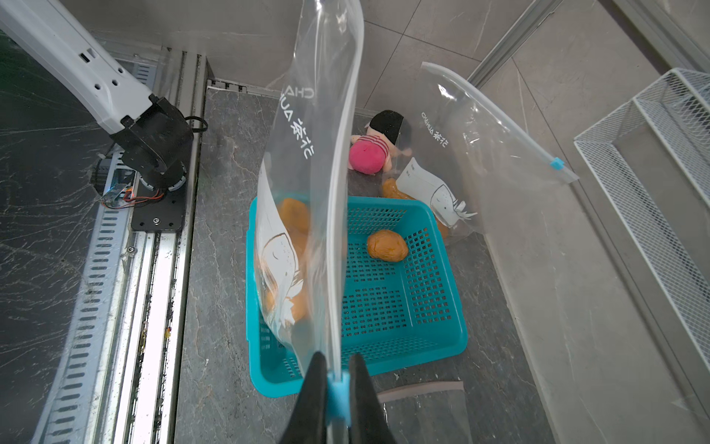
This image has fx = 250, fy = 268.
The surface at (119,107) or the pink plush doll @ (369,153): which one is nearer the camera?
The surface at (119,107)
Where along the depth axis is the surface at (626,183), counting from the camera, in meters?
0.425m
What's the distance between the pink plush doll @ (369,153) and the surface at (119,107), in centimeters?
42.7cm
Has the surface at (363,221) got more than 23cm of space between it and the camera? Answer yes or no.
Yes
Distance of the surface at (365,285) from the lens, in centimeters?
49.9cm
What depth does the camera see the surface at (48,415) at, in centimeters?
29.7cm
